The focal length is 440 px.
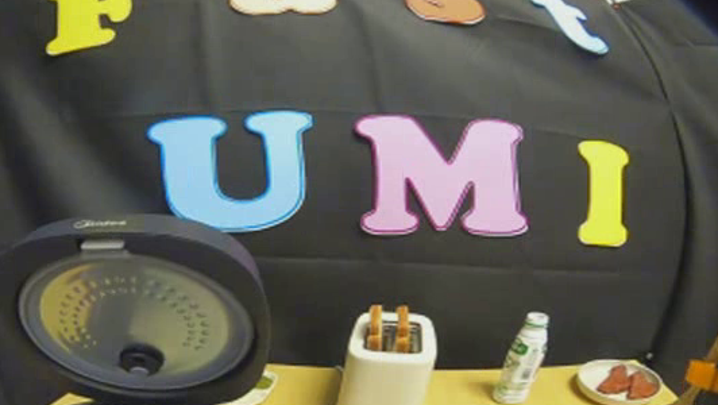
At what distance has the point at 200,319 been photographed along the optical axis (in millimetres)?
330

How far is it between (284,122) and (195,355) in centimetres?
62.4

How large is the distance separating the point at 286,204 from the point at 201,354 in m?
0.55

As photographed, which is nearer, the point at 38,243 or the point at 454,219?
the point at 38,243

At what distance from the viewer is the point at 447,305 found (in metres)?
0.91

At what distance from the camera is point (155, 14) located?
0.81 meters

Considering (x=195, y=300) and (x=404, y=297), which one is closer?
(x=195, y=300)

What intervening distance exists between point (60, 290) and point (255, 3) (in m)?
0.81

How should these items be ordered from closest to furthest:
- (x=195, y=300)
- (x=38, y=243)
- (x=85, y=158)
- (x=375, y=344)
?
1. (x=38, y=243)
2. (x=195, y=300)
3. (x=375, y=344)
4. (x=85, y=158)

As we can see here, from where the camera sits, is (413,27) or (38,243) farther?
(413,27)

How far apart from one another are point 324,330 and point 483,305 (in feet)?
1.20

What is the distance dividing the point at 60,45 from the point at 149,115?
31.8 centimetres

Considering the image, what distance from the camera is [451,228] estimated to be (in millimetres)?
906

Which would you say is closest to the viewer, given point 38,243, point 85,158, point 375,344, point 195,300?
point 38,243

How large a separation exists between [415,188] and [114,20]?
77.0cm

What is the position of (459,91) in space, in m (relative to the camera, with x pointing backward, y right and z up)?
(-0.902, 0.240, 0.271)

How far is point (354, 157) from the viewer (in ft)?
2.93

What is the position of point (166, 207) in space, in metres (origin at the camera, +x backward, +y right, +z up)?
(-0.852, -0.407, -0.006)

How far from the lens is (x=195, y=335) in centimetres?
34.1

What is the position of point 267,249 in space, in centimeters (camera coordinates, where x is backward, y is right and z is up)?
(-88.1, -19.1, -11.1)

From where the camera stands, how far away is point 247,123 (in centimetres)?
85.6

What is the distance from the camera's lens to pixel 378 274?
2.966ft

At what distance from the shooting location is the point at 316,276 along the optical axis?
0.90 metres
